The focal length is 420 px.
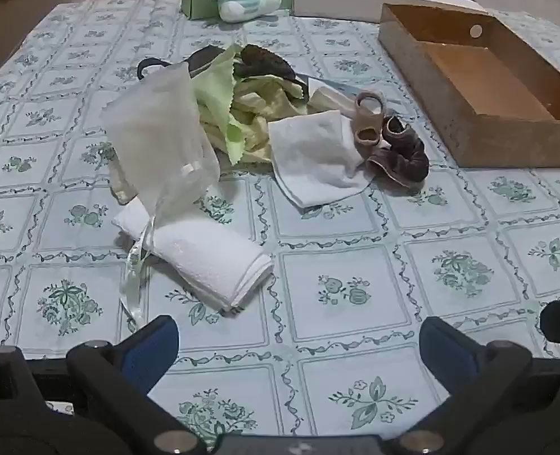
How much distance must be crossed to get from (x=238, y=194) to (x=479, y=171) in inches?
9.73

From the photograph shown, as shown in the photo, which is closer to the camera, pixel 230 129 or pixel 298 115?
pixel 230 129

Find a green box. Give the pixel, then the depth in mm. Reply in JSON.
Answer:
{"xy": [198, 1], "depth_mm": 633}

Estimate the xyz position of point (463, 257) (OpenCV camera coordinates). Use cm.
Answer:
(14.9, 2.5, 32.0)

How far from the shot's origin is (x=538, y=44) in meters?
0.685

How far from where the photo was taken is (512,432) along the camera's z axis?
0.184ft

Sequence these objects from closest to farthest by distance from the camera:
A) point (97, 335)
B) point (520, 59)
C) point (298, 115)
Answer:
point (97, 335)
point (298, 115)
point (520, 59)

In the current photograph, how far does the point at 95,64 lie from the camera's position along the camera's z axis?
1.712 feet

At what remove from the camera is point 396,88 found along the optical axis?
1.664ft

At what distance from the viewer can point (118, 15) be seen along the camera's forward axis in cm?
66.7

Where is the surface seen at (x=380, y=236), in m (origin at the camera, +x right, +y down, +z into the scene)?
(0.081, 0.007, 0.335)

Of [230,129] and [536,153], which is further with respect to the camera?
[536,153]

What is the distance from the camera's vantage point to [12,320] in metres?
0.260

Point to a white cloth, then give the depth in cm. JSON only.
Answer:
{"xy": [316, 158], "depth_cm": 36.4}

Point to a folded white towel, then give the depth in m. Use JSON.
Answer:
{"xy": [204, 258], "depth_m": 0.283}

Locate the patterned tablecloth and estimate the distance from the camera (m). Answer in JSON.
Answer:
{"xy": [479, 257], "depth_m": 0.321}

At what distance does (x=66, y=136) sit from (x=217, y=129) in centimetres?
18.4

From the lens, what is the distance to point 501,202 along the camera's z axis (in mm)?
366

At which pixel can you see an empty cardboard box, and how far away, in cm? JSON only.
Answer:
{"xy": [529, 139], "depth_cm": 38.0}

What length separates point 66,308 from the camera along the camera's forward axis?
0.274 m

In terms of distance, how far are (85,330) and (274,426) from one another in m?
0.143

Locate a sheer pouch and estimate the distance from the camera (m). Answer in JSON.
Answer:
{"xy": [161, 139], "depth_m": 0.315}

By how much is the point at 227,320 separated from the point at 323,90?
0.742 feet
